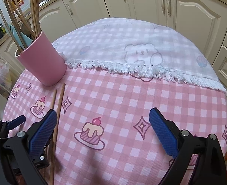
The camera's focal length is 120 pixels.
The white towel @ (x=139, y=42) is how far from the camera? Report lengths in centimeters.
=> 23.8 centimeters.
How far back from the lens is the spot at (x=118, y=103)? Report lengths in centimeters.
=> 18.9 centimeters.
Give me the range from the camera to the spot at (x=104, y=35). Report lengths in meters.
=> 0.283 meters.
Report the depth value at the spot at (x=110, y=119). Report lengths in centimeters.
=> 17.9 centimeters.
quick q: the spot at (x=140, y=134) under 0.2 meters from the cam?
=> Yes.
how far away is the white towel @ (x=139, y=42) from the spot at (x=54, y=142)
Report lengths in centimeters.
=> 27.1 centimeters.
